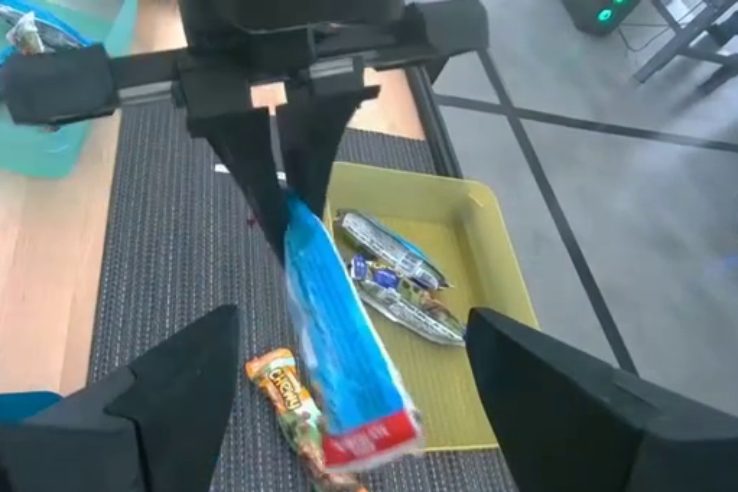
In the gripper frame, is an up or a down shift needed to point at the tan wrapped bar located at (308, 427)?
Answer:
down
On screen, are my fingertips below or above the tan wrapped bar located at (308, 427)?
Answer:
above
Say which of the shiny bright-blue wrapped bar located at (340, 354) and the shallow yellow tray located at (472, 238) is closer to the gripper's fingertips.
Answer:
the shiny bright-blue wrapped bar
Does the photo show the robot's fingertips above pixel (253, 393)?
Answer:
yes
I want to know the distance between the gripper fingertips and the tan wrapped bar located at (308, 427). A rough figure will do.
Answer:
26 cm
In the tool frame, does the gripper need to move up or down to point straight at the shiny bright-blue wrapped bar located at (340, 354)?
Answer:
down
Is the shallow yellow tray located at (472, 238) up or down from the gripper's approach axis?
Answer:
down
